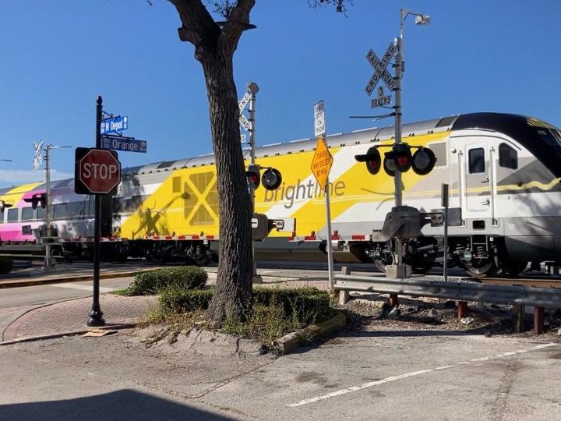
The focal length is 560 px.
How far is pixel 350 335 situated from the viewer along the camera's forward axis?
7.76 m

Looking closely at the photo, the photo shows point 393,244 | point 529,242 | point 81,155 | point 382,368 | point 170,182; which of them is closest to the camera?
point 382,368

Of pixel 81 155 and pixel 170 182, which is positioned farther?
pixel 170 182

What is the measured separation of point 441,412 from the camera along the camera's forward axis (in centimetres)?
446

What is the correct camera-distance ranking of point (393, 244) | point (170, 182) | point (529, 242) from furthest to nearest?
1. point (170, 182)
2. point (393, 244)
3. point (529, 242)

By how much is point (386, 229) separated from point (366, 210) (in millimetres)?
3883

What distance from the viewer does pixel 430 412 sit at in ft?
14.6

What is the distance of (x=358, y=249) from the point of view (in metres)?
15.0

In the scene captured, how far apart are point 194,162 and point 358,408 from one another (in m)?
17.3

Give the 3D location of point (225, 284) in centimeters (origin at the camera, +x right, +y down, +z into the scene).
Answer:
(-75, 100, 764)

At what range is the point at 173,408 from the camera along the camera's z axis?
16.4 ft

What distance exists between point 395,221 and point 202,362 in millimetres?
5024

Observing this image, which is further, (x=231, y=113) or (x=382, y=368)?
(x=231, y=113)

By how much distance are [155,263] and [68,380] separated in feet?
61.4

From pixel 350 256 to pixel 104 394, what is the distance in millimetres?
10389

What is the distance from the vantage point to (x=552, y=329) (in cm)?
752

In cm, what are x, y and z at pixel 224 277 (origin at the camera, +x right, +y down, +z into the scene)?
(-76, 92, 765)

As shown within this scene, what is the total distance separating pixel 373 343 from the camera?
718 cm

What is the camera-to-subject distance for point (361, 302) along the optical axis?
9749 millimetres

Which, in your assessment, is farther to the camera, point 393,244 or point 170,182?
point 170,182

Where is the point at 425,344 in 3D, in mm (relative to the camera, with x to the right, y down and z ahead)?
(1840, 1711, 7004)

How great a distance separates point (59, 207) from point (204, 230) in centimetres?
1183

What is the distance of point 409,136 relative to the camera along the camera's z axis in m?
13.5
